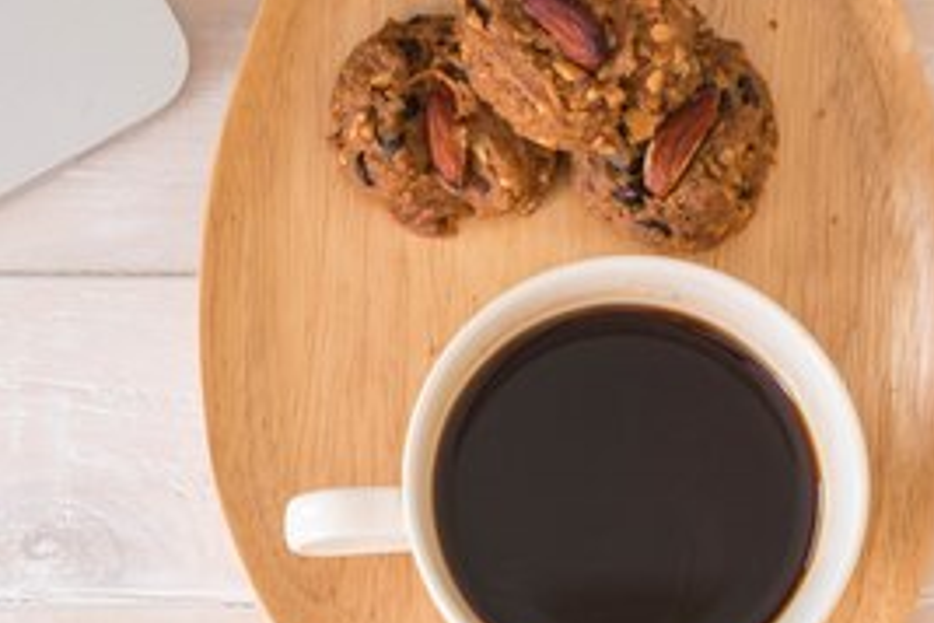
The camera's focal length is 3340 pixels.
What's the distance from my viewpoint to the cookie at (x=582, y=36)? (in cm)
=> 62.9cm
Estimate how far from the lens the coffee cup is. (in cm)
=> 66.0cm
